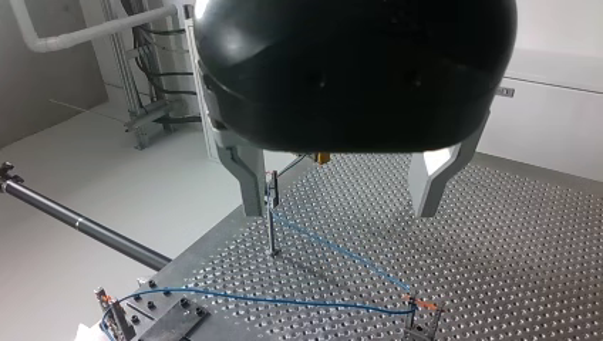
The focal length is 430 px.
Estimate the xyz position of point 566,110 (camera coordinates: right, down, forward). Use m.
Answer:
(0.760, -0.204, 1.262)

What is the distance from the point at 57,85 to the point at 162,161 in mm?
939

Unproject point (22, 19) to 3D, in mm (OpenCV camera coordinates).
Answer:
(-1127, -642, 1720)

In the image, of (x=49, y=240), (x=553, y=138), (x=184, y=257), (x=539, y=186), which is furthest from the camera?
(x=49, y=240)

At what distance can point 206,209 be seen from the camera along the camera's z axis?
1.965 m

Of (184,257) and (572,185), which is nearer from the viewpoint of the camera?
(184,257)

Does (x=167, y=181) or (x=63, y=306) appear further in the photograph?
(x=167, y=181)

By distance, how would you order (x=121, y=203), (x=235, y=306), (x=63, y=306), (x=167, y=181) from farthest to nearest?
(x=167, y=181) → (x=121, y=203) → (x=63, y=306) → (x=235, y=306)

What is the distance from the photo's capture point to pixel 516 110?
134.0 centimetres

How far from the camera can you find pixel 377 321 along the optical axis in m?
0.614

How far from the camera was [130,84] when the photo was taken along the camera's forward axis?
2256 millimetres

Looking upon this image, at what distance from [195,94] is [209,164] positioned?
430mm

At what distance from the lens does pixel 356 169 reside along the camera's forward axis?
94.8 centimetres

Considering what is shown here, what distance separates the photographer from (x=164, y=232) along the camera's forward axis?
72.66 inches

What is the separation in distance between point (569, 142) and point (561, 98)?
13.8 centimetres

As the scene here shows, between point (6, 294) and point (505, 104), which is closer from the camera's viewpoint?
point (505, 104)

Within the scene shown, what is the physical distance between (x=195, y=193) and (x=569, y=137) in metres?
1.537

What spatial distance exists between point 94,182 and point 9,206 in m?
0.390

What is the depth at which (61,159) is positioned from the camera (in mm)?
2356

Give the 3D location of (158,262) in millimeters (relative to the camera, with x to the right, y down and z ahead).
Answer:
(-256, 144, 759)

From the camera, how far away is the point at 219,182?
214.2cm

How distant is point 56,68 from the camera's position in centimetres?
260.8

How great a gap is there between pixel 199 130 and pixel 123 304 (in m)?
2.056
